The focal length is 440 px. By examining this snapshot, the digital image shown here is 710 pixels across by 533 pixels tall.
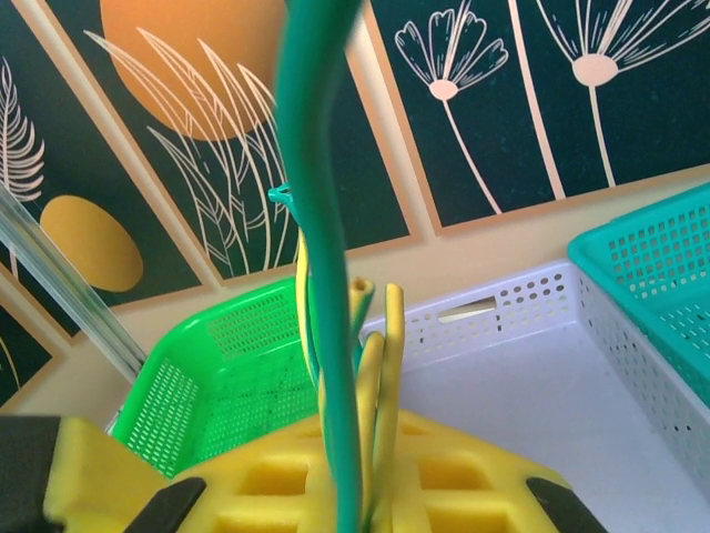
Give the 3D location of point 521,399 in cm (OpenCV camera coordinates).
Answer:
(17.1, 13.1, 44.6)

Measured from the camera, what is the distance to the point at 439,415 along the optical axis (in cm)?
46.7

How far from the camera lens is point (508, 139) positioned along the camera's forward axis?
1.608 feet

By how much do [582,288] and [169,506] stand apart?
480 mm

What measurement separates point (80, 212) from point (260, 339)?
337 millimetres

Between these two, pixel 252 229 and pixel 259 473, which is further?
pixel 252 229

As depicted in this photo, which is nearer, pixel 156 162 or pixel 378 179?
pixel 378 179

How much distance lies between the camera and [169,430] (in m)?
0.55

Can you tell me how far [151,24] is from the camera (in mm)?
488

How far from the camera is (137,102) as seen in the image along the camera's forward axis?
0.55 meters

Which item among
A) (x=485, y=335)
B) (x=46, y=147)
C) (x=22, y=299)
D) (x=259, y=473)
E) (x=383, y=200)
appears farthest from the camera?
(x=22, y=299)

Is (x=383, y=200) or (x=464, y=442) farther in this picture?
(x=383, y=200)

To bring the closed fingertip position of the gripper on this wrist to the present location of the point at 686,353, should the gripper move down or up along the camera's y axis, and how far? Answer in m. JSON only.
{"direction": "down", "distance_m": 0.024}

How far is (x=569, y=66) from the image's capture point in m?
0.44

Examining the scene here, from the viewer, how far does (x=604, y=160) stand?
484 millimetres

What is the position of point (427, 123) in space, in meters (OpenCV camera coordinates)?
(0.083, -0.167, 0.496)

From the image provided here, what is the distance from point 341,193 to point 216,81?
0.20m

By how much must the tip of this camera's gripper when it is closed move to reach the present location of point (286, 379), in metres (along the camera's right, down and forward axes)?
(-0.096, 0.115, 0.514)

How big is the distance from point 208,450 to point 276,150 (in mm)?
388

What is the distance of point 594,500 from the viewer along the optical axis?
1.140 ft

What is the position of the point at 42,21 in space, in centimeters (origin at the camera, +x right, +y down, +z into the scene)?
(-36.5, -29.1, 50.8)

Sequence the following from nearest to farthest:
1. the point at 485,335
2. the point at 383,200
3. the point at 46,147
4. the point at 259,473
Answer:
the point at 259,473
the point at 485,335
the point at 383,200
the point at 46,147

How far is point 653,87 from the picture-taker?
0.44 metres

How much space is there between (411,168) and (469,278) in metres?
0.18

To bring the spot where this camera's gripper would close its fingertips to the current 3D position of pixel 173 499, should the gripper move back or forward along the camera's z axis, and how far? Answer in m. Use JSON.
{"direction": "back", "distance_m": 0.034}

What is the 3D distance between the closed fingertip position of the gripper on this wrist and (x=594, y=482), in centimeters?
35.7

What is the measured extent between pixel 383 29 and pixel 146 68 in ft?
0.94
